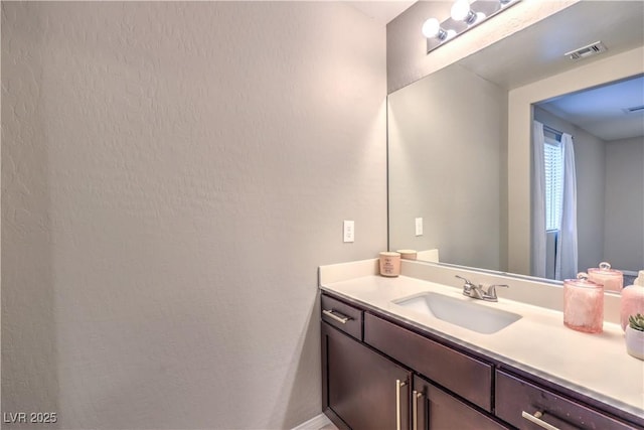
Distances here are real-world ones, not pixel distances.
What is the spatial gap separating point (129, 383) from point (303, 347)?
0.79 metres

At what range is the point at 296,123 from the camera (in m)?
1.46

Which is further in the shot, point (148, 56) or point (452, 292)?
point (452, 292)

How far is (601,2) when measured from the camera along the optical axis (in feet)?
3.34

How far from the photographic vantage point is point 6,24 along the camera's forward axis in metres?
0.87

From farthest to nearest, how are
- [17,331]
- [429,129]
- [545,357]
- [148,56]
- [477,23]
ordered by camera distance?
[429,129] > [477,23] > [148,56] > [17,331] > [545,357]

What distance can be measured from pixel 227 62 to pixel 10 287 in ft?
3.83

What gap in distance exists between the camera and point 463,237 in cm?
154

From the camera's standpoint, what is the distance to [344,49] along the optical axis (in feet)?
5.37

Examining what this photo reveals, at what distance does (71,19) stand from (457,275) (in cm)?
195

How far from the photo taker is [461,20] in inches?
54.8

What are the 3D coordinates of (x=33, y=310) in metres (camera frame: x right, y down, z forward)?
(-0.97, 0.32, 0.91)

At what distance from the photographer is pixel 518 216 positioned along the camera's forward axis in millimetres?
1291

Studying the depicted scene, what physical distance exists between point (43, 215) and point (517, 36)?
2026 millimetres

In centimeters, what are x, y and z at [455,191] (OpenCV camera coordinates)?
(78, -13, 158)

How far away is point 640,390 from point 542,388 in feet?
0.59

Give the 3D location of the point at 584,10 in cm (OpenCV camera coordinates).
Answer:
(101, -79, 105)

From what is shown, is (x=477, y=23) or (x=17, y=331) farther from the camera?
(x=477, y=23)

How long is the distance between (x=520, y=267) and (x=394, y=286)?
592mm

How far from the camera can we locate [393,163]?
6.03 feet

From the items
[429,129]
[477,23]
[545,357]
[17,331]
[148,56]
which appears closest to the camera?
[545,357]

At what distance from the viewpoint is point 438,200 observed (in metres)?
1.67

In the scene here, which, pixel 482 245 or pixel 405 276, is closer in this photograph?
pixel 482 245
